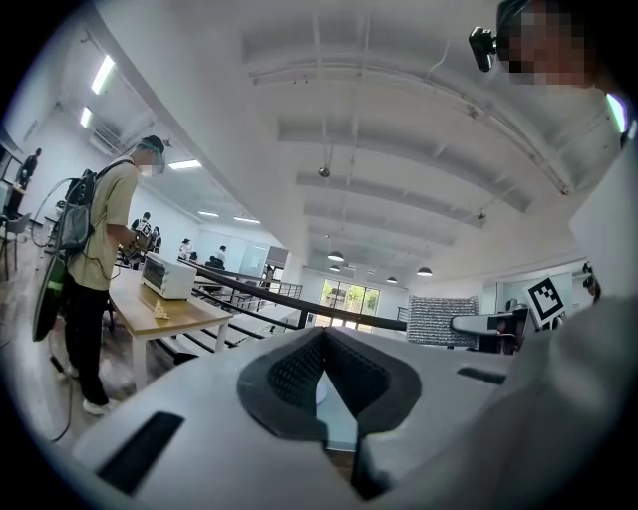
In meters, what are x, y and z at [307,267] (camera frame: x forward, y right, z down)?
(7.745, -0.701, 0.733)

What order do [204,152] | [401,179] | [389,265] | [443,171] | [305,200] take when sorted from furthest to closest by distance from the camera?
[389,265], [305,200], [401,179], [443,171], [204,152]

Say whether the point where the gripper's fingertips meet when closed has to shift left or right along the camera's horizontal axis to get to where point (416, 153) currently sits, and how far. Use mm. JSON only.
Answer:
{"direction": "right", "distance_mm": 1792}

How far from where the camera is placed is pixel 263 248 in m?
5.75

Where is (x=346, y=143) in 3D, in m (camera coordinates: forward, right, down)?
(2.388, 0.466, -2.017)

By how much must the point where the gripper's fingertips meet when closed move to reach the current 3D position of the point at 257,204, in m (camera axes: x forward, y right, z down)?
(2.560, -1.215, -0.984)

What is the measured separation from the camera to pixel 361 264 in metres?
7.30

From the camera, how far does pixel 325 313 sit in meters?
1.19

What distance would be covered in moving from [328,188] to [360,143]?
5.128 feet

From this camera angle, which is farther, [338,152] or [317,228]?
[317,228]

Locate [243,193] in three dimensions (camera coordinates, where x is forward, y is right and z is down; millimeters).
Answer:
(2188, -1251, -969)

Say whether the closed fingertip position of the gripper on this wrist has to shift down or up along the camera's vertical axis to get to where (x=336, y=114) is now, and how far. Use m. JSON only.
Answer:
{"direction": "up", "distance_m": 2.374}

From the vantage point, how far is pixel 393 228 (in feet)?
15.94

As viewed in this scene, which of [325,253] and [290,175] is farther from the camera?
[325,253]

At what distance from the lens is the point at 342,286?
23.960ft

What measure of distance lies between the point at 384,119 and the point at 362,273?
6.58 metres

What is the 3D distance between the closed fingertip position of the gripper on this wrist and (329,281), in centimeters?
743.3

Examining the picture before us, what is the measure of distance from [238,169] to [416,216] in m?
4.71

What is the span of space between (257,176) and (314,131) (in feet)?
4.52

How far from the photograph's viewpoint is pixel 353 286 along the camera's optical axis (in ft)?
23.92

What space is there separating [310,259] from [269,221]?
4403mm

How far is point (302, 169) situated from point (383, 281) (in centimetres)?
645.7

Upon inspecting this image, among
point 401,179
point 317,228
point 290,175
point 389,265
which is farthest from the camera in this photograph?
point 389,265

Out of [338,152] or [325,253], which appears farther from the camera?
[325,253]

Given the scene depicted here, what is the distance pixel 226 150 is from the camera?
1541mm

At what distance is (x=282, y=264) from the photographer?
19.300 feet

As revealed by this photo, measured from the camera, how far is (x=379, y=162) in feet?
9.24
